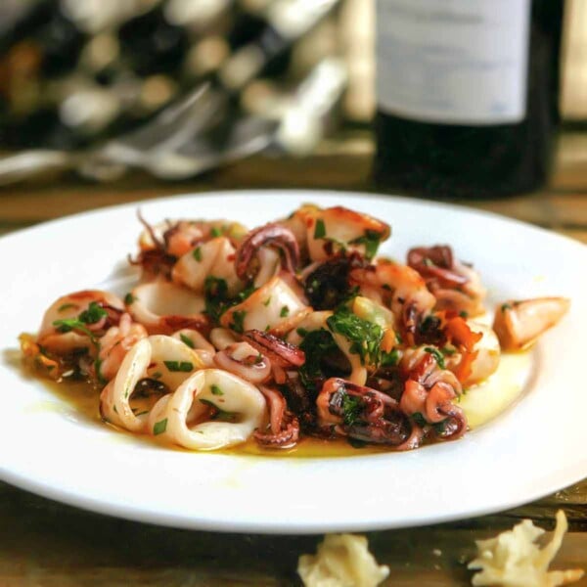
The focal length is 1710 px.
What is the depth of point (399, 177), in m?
0.848
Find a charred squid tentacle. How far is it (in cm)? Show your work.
Pixel: (267, 240)
Edges: (235, 260), (295, 240)
Span in the image = sqrt((295 - 235)^2 + (260 - 240)^2) = 63 px
True span ≈ 2.3 cm
Depth = focal length * true span / span in the image = 1710 * 2.3 / 63 = 62.4 cm
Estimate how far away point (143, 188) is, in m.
0.876
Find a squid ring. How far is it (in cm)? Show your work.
Pixel: (200, 403)
Edges: (149, 422), (264, 401)
Span in the image = sqrt((264 - 149)^2 + (422 - 401)^2) = 117 px
True span ≈ 3.7 cm
Depth = focal length * true span / span in the image = 1710 * 3.7 / 117 = 54.1 cm
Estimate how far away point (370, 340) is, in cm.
55.0
